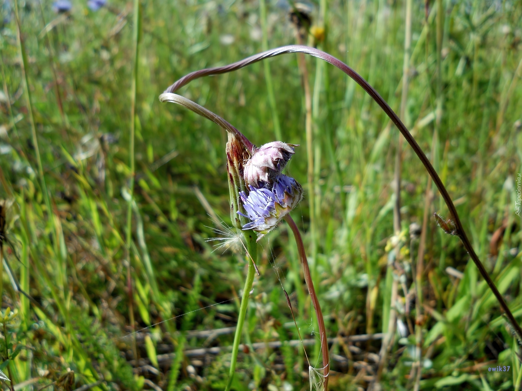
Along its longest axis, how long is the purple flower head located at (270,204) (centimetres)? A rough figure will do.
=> 2 centimeters
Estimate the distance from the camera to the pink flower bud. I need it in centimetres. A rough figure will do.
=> 13 centimeters
